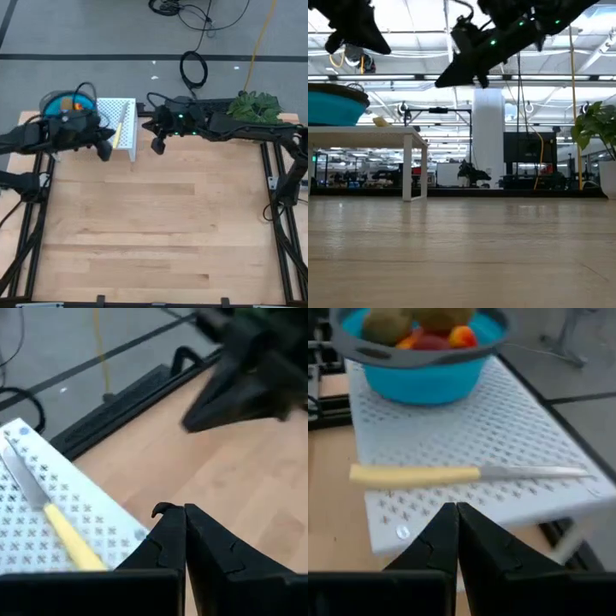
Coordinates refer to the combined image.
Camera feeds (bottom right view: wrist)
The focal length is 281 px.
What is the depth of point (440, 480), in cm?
24.1
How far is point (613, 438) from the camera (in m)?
1.881
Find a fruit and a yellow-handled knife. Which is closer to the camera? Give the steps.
Fruit: at (428, 339), depth ≈ 28.7 cm
Yellow-handled knife: at (435, 473), depth ≈ 24.1 cm
Depths: 24.1 < 28.7
Closer to the camera: yellow-handled knife
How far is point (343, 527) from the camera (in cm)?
36.3
